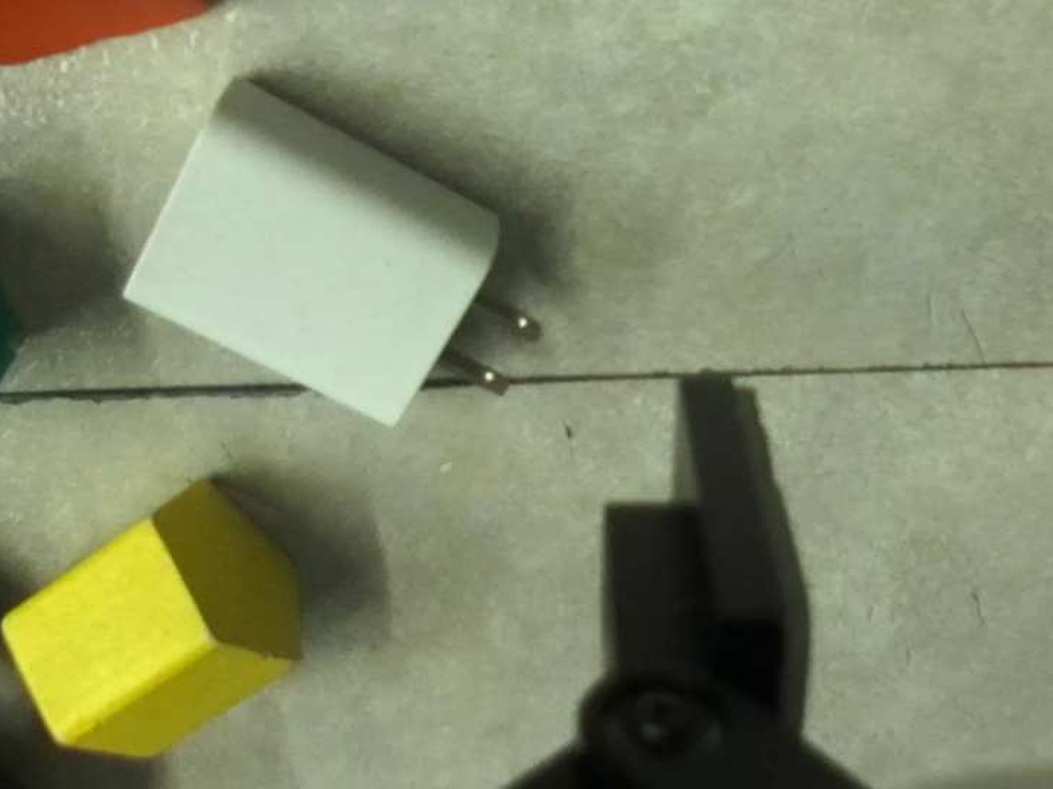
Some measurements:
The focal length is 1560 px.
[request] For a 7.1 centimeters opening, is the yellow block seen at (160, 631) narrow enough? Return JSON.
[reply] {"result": true}
